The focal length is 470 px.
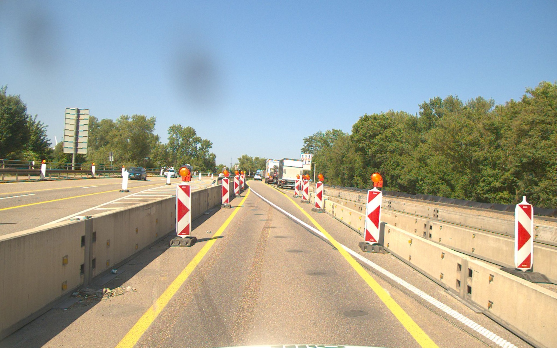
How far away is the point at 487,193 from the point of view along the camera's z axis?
114ft

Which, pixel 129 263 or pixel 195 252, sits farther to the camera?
pixel 195 252

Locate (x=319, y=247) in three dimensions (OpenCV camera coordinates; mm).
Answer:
(736, 1476, 9497)

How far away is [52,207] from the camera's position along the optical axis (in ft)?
54.5

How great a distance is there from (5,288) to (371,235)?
710cm

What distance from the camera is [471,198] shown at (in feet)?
126

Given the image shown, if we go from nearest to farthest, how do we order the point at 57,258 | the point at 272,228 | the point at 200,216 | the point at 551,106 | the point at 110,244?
the point at 57,258 < the point at 110,244 < the point at 272,228 < the point at 200,216 < the point at 551,106

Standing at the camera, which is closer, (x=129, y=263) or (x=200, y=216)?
(x=129, y=263)

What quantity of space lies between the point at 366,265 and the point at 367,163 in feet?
199

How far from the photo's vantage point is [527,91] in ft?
113

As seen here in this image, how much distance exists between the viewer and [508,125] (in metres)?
35.0

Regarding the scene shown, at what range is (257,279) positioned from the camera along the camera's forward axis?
6684 millimetres

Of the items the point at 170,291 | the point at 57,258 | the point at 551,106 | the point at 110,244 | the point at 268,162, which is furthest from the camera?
the point at 268,162

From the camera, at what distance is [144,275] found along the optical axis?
6958mm

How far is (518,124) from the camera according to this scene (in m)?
30.7

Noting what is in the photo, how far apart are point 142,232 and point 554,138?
27.5 meters

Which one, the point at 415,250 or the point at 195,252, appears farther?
the point at 195,252

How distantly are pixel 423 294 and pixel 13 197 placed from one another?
61.7ft

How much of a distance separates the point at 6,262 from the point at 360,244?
7273 millimetres

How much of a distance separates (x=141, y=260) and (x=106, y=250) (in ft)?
4.72

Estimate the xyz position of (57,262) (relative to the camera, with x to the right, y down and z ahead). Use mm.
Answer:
(-2444, 946, 5065)

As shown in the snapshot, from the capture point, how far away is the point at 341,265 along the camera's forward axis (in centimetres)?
772

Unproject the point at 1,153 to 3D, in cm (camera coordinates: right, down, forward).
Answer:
(-2326, -137, 3872)
